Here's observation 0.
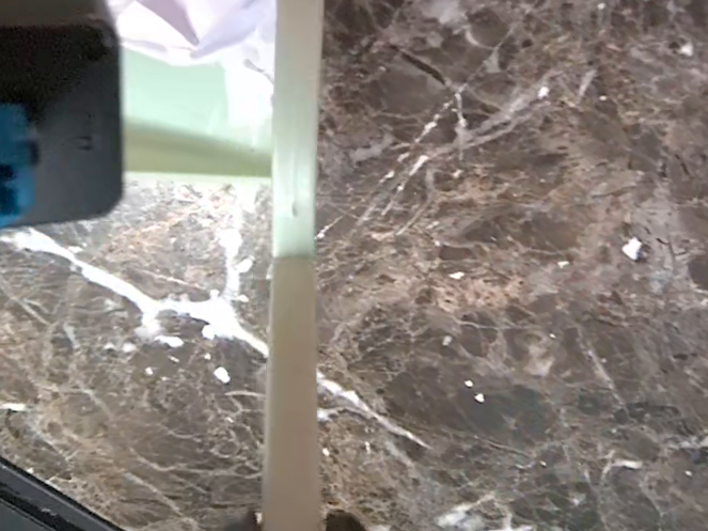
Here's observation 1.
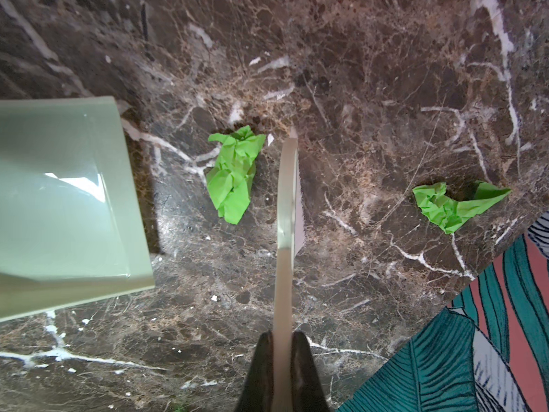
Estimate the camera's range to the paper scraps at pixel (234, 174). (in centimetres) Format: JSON {"estimate_cm": 17.4}
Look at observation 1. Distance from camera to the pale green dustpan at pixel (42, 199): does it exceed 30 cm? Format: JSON {"estimate": false}
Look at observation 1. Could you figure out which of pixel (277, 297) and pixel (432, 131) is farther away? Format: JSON {"estimate": "pixel (432, 131)"}
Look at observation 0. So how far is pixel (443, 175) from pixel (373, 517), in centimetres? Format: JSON {"estimate_cm": 15.3}
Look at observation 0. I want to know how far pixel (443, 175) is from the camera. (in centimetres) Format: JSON {"estimate_cm": 24.9}
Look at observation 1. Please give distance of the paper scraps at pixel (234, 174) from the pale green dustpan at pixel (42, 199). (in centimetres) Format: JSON {"estimate_cm": 12.9}
